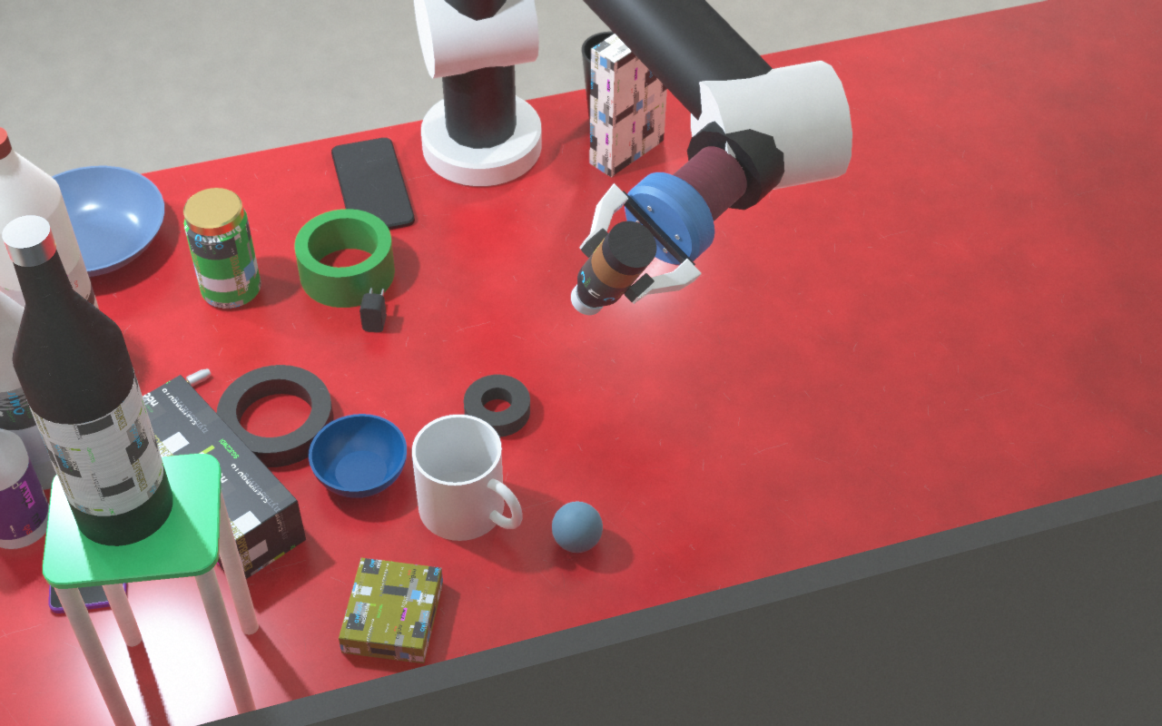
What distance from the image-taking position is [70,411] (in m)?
1.10

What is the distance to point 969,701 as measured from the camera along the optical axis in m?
1.29

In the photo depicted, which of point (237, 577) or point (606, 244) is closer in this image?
point (606, 244)

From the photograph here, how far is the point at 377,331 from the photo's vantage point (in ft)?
5.60

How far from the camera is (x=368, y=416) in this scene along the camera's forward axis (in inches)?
62.55

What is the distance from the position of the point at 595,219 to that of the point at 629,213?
0.152 feet

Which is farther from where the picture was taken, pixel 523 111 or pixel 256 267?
pixel 523 111

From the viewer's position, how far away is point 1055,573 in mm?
1170

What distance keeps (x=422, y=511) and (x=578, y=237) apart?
1.387ft

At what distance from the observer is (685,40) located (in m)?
1.45

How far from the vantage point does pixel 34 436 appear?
1.51m

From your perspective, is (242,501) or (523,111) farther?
(523,111)

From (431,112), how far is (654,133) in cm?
26.6

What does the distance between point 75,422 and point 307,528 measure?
0.45 m

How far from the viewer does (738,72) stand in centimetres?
143.3

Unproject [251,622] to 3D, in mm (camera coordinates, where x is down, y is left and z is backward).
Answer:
(236, 300, -1452)

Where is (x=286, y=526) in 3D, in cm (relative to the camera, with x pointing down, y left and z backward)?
(15.4, 27.6, -149.7)
